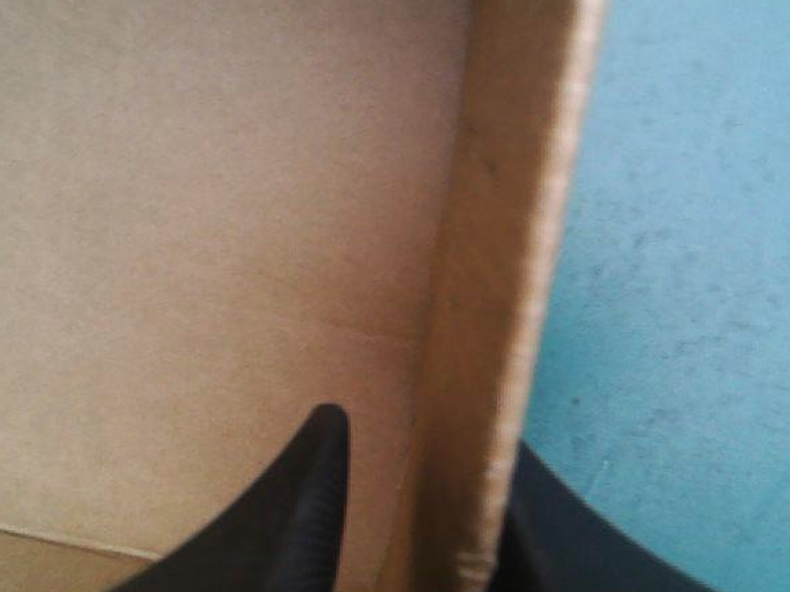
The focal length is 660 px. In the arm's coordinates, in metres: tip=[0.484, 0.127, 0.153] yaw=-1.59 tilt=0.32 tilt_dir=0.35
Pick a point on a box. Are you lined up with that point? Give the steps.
Box: pixel (255, 204)
Going straight down, the gripper lands at: (425, 377)
Offset right in the picture ~ -0.050 m
Offset up in the picture ~ 0.048 m
Picture right, in the arm's axes = (cos(yaw), sin(yaw)) = (cos(-1.59), sin(-1.59)) = (-0.019, -1.000)
Picture up, in the arm's axes = (-sin(yaw), cos(yaw)) = (1.000, -0.019)
Move = offset right * picture right + offset up * picture up = -0.050 * (-0.019, -1.000) + 0.048 * (1.000, -0.019) = (0.049, 0.049) m
Goal = tip + move = (0.484, 0.127) + (0.049, 0.049) = (0.533, 0.176) m
Distance to move = sqrt(0.049**2 + 0.049**2) = 0.069 m
Lined up (within 0.02 m)? 0.069 >= 0.02, so no
